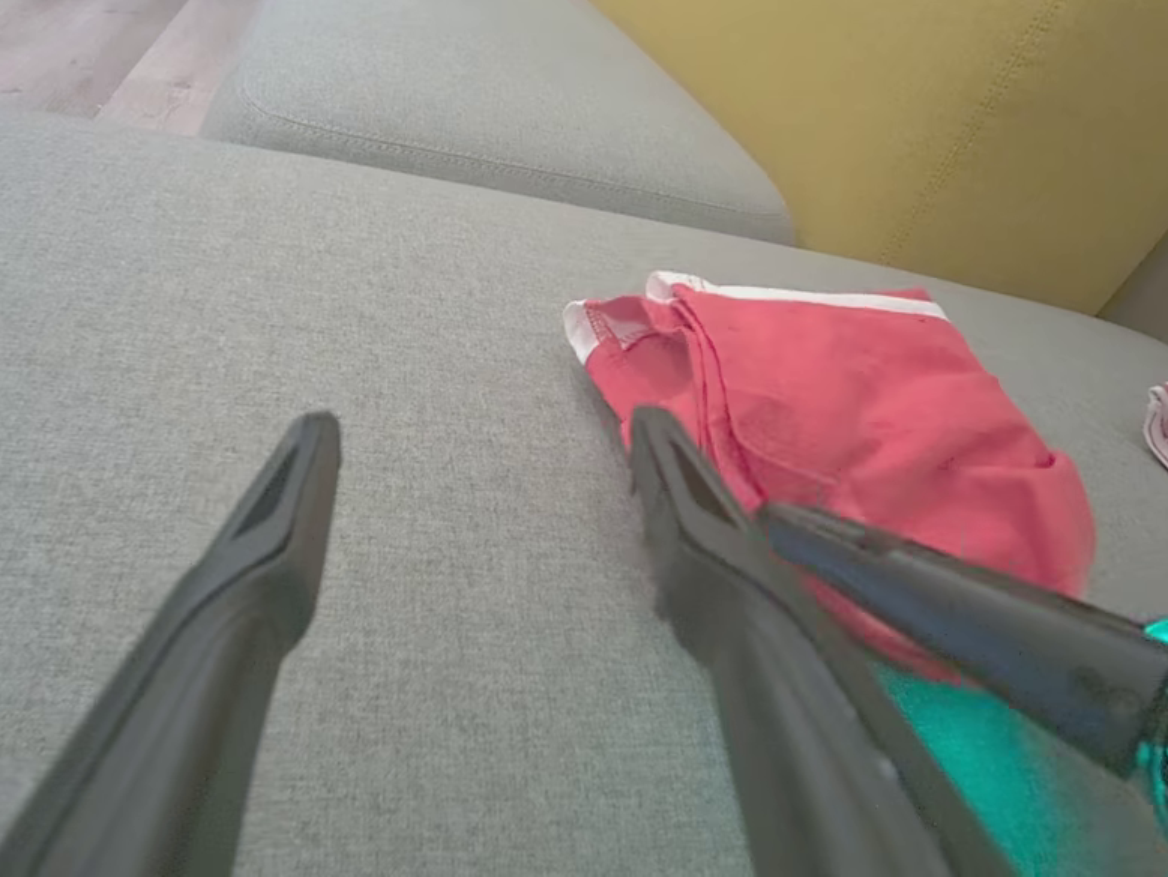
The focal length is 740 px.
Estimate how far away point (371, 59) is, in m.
0.656
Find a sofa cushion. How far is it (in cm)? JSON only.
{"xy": [430, 63], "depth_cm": 67.1}
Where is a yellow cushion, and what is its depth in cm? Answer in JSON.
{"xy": [970, 26], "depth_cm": 59.7}
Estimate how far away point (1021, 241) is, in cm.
66.0
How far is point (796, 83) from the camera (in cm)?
80.1
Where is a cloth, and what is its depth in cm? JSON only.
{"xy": [836, 401], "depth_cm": 23.8}
